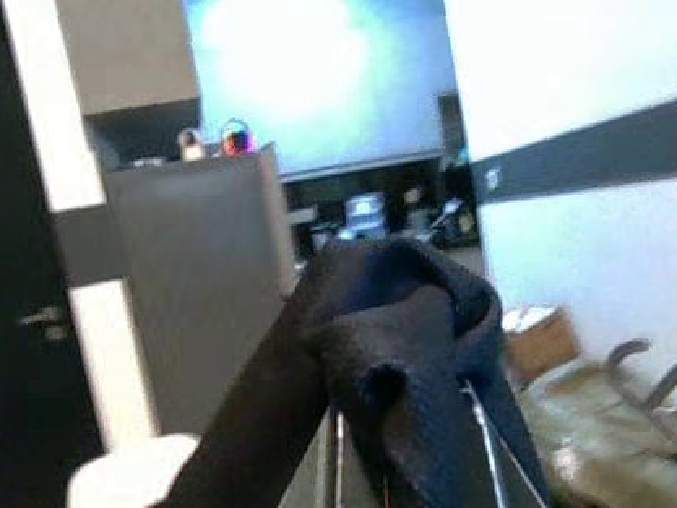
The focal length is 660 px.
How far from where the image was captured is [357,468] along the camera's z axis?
7.2cm

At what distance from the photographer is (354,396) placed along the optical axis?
7.7 centimetres

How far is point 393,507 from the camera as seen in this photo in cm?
6.8

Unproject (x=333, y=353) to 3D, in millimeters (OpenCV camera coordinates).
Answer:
(-1, 13, 84)

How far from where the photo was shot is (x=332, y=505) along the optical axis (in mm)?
69

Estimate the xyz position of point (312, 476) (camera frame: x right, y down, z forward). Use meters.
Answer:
(-0.003, 0.025, 0.073)

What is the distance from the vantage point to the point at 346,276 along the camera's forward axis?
0.351 ft

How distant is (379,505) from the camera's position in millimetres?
69

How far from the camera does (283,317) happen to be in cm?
11.6

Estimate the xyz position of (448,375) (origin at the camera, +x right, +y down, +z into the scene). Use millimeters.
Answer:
(14, 15, 80)

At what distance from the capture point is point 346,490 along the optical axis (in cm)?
7.0

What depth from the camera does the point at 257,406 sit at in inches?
4.34
